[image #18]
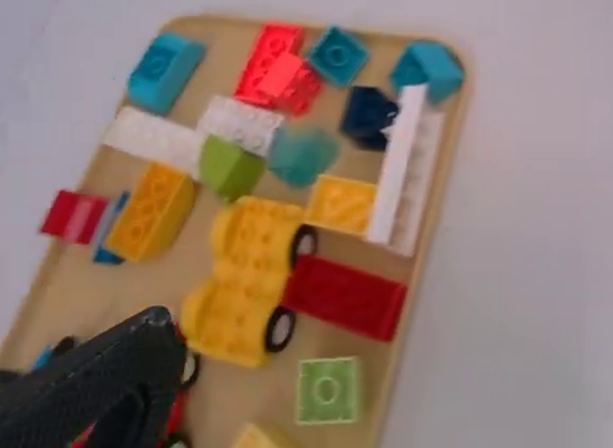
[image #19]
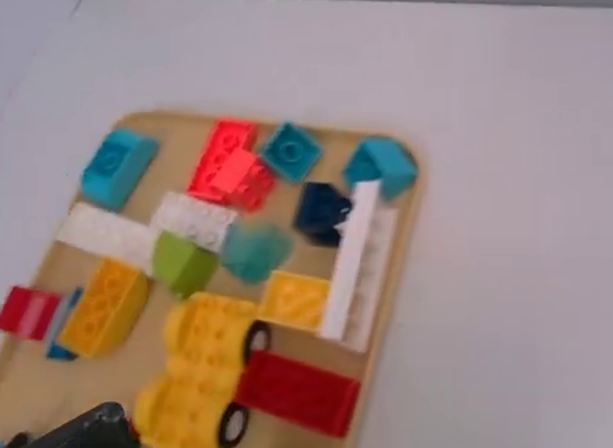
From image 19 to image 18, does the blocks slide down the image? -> No.
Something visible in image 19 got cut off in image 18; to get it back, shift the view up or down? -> Up.
